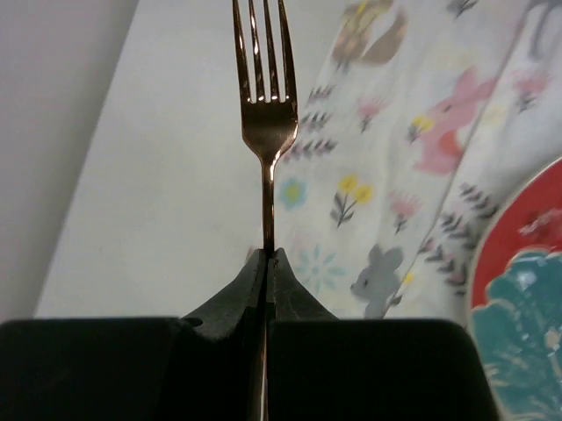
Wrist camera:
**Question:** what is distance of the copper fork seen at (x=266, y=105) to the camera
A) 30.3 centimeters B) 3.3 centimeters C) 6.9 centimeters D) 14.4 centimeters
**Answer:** D) 14.4 centimeters

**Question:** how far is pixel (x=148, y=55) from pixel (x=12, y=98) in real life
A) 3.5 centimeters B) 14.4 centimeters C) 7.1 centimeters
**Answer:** B) 14.4 centimeters

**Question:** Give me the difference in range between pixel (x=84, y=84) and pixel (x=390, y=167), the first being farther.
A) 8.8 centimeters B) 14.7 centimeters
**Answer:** B) 14.7 centimeters

